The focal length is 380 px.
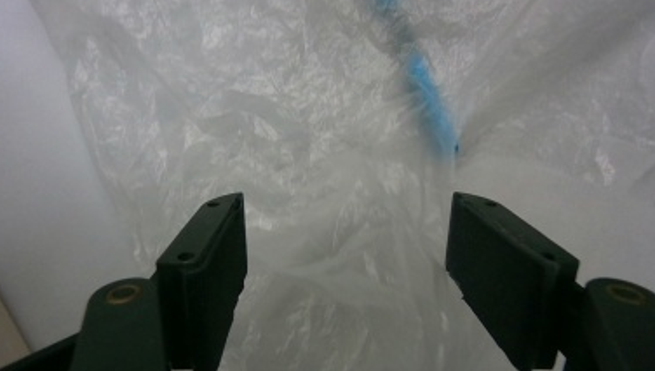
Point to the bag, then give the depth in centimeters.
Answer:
(312,159), 16.2 centimeters

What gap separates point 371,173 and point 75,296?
0.416 feet

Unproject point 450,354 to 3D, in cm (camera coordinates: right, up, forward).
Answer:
(4.3, -5.9, 13.1)

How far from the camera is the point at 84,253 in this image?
149mm

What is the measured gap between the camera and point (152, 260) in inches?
5.76

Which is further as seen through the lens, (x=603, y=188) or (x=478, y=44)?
(x=478, y=44)

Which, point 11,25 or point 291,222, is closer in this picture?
point 291,222

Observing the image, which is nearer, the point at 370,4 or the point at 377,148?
the point at 377,148

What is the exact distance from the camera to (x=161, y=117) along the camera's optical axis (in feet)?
0.563

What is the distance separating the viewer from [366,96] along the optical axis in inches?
6.81

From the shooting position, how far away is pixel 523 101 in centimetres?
16.9

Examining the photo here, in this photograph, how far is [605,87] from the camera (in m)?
0.171

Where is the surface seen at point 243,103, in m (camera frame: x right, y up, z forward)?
(-0.039, 0.038, 0.173)

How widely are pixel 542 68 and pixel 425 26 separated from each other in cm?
5.7

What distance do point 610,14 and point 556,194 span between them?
0.103 metres

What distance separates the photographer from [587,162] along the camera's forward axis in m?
0.157

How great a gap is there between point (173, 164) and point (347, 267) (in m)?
0.087

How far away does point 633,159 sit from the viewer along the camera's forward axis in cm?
15.8
